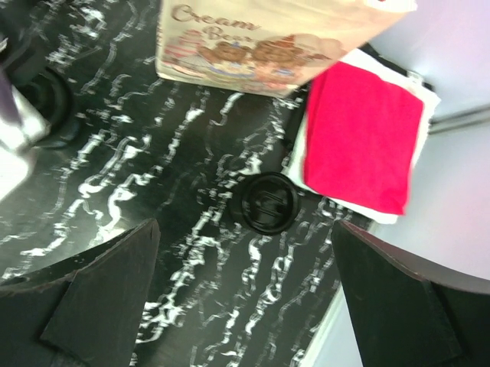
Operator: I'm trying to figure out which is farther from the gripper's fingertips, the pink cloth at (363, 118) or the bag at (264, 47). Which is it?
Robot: The pink cloth
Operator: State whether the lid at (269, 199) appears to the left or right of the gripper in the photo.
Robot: Right
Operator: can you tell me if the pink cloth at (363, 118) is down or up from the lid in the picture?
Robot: Up
